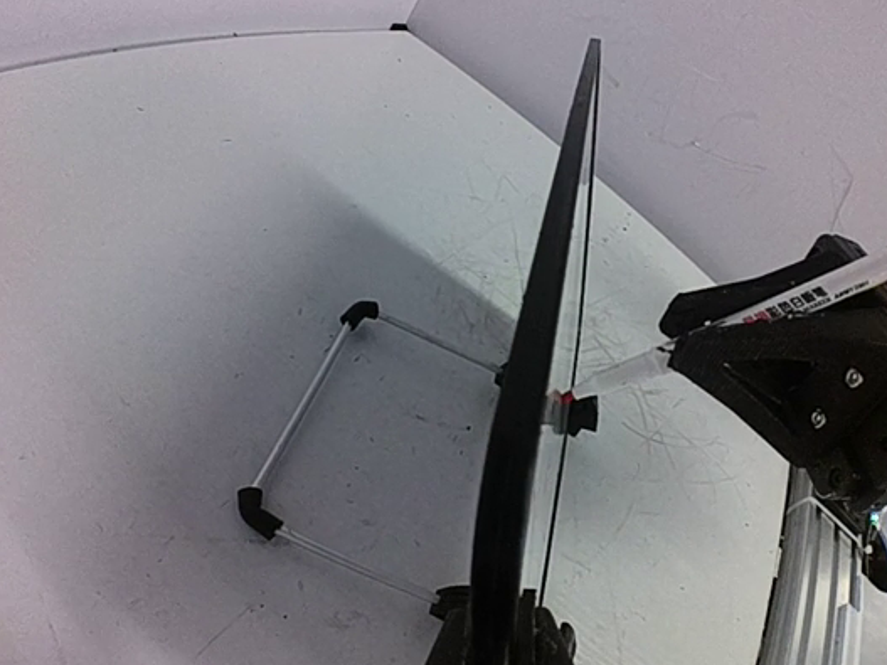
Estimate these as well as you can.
required vertical gripper shift to the marker, wrist frame: up by 38mm
TCP to the marker along tool axis: 90mm
the marker offset left or right of the fingertips: right by 116mm
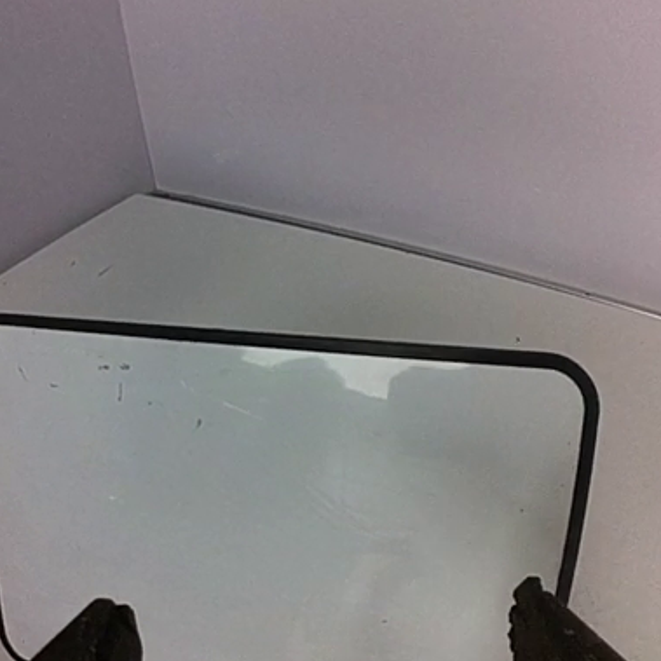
TCP to the whiteboard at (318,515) along tool axis: 116mm
the whiteboard offset left or right of the fingertips: left by 3mm
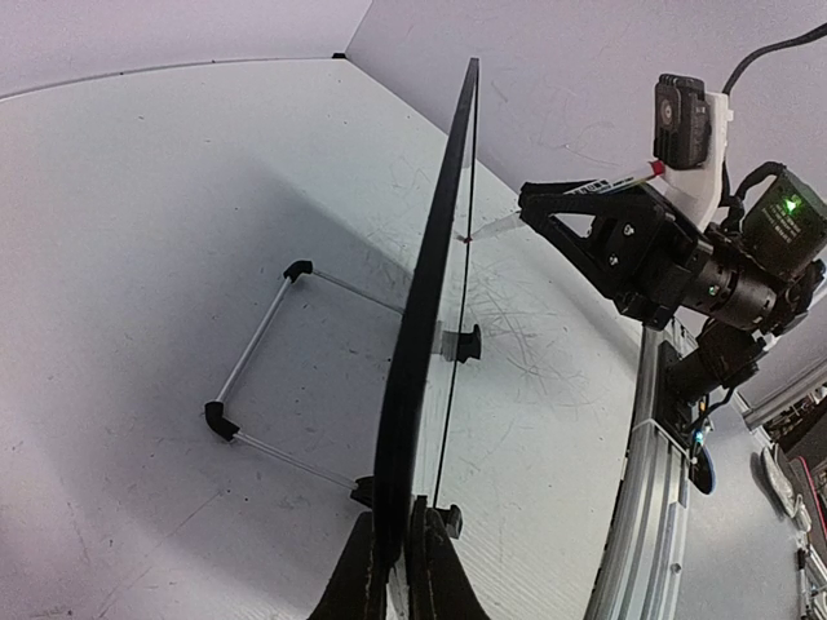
TCP to the marker along tool axis: 170mm
the marker offset left or right of the fingertips: right by 144mm
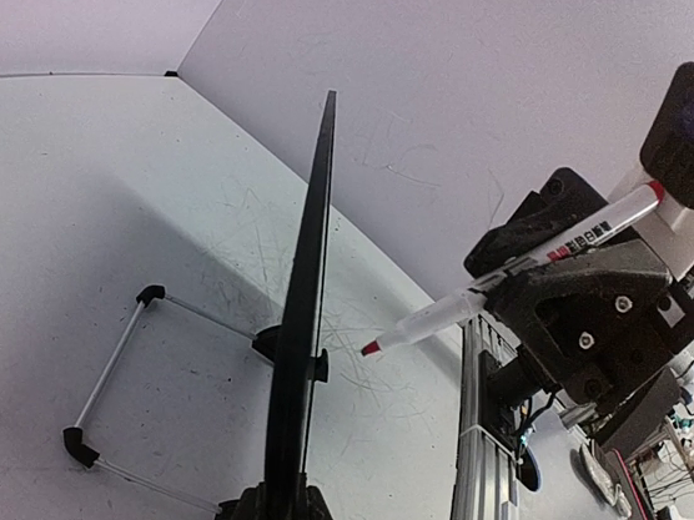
TCP to the marker along tool axis: 53mm
the marker offset left or right of the fingertips: right by 116mm
